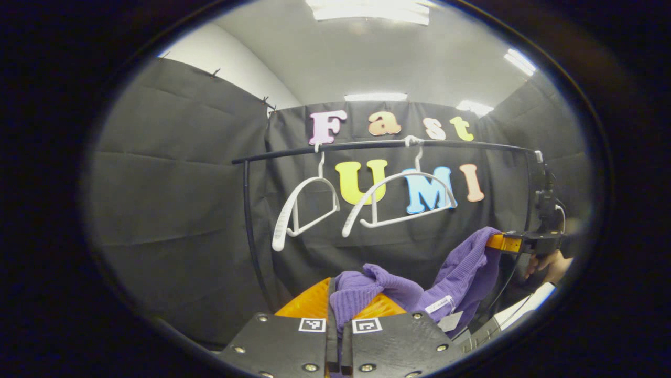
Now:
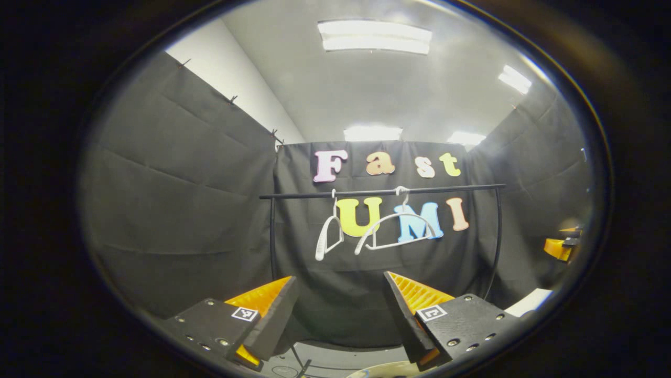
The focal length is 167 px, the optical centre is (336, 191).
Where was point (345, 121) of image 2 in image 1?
[345, 86]
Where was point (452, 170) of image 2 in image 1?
[465, 135]
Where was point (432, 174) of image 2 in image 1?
[443, 136]
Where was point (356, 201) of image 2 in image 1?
[358, 164]
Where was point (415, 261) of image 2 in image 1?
[427, 235]
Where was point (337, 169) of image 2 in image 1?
[336, 130]
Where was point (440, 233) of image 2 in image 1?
[455, 202]
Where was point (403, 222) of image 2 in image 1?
[412, 188]
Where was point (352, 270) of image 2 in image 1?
[354, 245]
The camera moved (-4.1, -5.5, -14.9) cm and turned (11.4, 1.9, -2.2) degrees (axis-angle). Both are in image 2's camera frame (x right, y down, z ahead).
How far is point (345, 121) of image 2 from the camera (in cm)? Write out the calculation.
In image 1: (345, 86)
Lens distortion: too large to triangulate
Estimated depth ≈ 270.5 cm
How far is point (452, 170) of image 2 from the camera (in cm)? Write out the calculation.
In image 1: (465, 135)
Lens distortion: too large to triangulate
Estimated depth ≈ 115.5 cm
